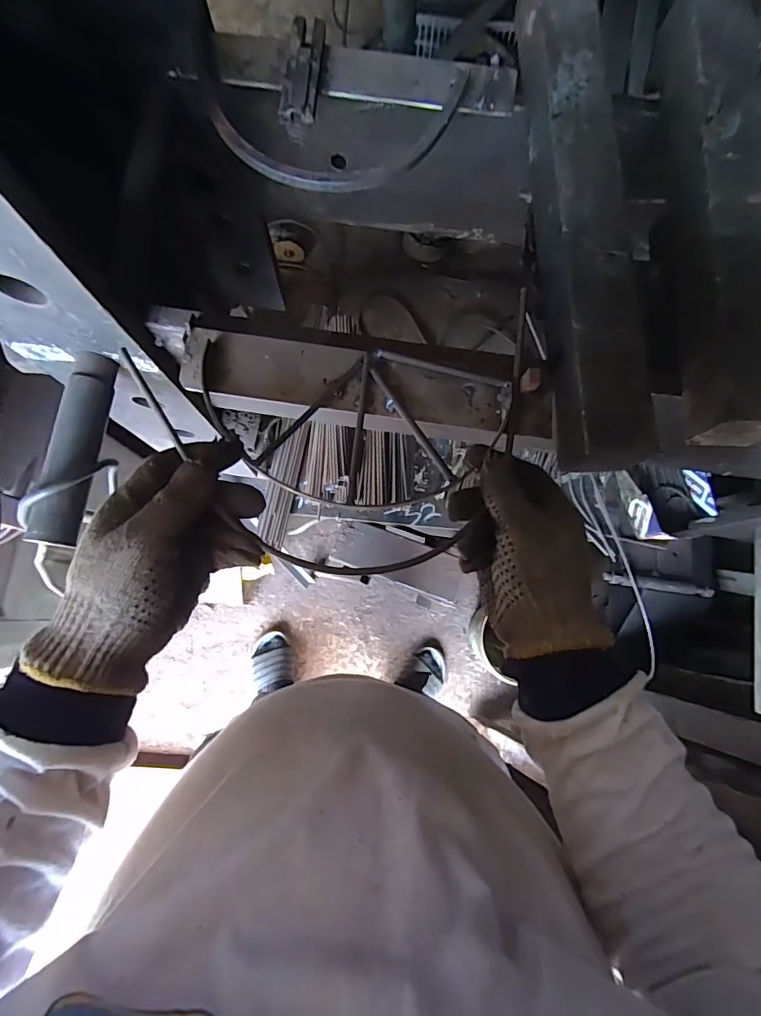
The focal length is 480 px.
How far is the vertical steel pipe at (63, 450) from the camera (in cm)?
38.8
